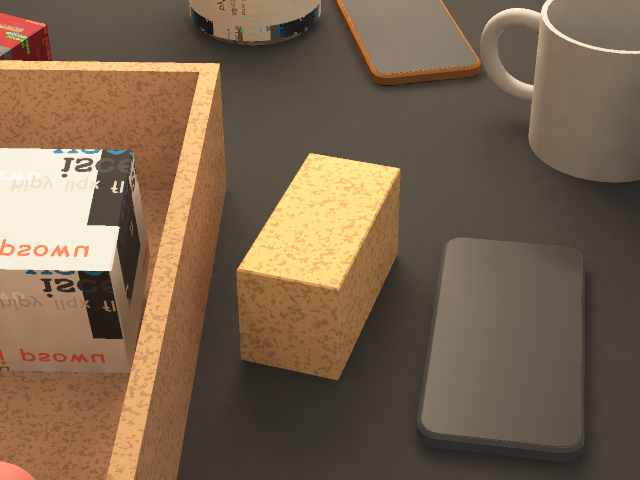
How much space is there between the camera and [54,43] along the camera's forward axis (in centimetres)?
85.2

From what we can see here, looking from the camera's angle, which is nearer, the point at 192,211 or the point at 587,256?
the point at 192,211

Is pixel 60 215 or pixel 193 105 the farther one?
pixel 193 105

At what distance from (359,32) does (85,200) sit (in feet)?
1.080

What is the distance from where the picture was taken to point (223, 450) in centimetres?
55.4

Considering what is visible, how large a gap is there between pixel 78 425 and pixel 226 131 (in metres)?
0.250

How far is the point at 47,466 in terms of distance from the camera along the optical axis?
0.543 m

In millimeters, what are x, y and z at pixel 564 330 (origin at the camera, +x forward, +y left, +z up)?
(603, -112, -41)

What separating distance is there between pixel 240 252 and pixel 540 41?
0.200 meters

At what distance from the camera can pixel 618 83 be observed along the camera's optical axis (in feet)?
2.237

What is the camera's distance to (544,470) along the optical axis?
54.4 centimetres

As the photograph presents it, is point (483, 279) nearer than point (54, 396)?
No

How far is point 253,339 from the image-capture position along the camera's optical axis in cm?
59.0

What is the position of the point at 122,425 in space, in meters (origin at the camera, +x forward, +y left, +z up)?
(0.459, 0.069, -0.065)

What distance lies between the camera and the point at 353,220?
598 mm

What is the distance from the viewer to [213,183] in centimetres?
65.4

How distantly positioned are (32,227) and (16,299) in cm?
3.1
